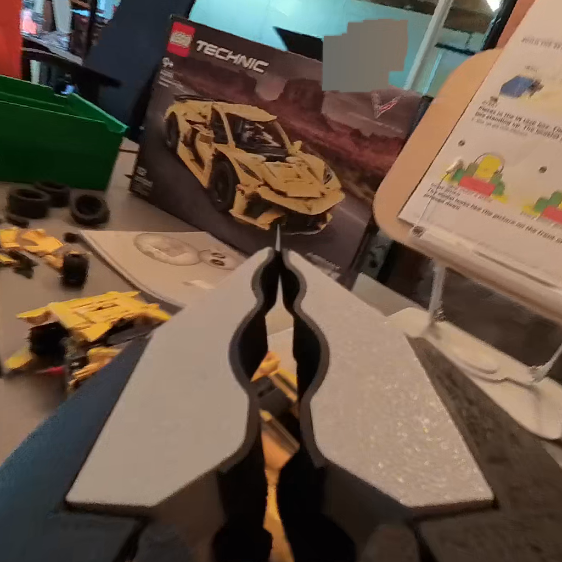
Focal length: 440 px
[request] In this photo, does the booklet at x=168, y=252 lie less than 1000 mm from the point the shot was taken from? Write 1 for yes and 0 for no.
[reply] 1
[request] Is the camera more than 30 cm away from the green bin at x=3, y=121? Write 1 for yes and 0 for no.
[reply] 1
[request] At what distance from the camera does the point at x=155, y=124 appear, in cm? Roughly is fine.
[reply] 67
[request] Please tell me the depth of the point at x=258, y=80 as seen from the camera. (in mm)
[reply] 592
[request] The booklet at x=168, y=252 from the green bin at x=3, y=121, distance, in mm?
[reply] 255
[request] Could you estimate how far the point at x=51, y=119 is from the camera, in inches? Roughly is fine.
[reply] 23
